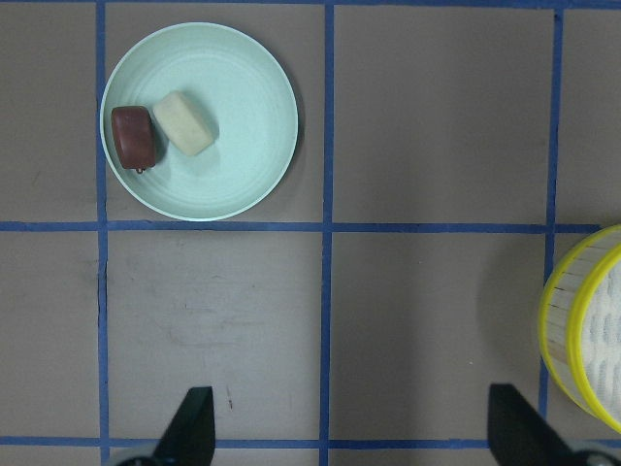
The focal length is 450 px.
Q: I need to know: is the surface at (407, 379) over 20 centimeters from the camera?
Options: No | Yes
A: Yes
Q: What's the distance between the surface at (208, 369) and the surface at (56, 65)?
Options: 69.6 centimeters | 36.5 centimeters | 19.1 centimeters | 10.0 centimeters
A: 36.5 centimeters
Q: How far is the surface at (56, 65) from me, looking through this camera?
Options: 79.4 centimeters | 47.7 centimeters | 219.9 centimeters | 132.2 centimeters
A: 47.7 centimeters
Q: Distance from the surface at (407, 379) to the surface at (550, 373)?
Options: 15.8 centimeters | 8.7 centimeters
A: 15.8 centimeters
